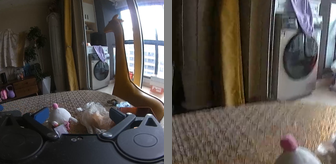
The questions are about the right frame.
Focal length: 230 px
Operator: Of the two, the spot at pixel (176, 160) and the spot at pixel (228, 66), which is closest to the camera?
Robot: the spot at pixel (176, 160)
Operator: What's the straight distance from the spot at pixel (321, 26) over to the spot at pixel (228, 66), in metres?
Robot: around 1.07 meters
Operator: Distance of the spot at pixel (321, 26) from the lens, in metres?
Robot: around 2.21 meters
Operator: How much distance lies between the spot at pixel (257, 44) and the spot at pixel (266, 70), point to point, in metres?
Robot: around 0.22 meters
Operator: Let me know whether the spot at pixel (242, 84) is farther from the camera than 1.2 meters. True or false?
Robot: true
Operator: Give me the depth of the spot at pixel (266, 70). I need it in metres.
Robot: around 1.78 meters
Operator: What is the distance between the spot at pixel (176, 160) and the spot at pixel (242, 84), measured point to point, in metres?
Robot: around 1.37 meters
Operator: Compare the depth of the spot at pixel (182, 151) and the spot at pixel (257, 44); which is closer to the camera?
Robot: the spot at pixel (182, 151)
